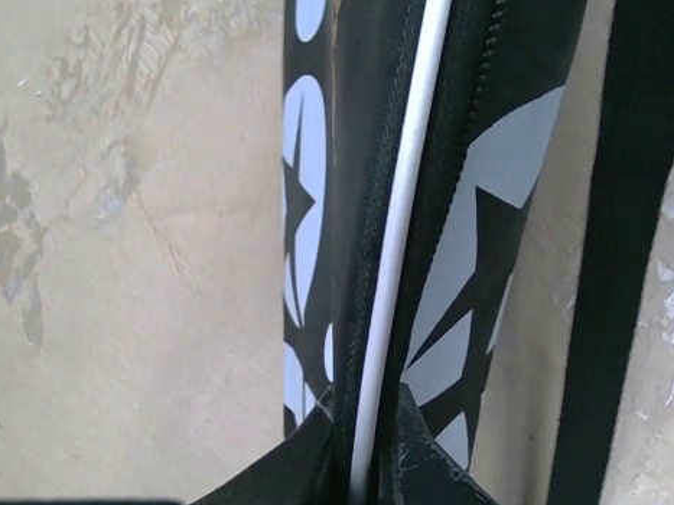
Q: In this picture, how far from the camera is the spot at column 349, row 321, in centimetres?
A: 11 centimetres
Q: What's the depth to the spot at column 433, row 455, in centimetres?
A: 9 centimetres
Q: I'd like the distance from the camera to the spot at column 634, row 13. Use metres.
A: 0.25 metres
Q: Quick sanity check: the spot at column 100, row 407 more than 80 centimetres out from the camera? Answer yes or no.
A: no
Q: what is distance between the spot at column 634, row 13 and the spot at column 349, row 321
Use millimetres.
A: 212 millimetres
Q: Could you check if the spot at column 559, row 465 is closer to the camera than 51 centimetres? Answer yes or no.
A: yes
